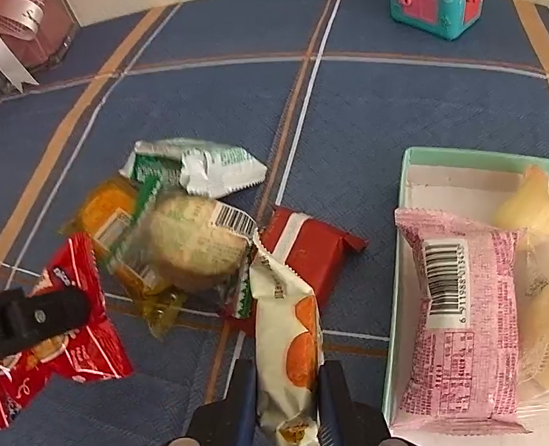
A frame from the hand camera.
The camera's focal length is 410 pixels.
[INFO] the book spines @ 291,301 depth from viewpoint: not found
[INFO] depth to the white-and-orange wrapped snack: 0.115 metres
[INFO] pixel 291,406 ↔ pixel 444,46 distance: 0.321 metres
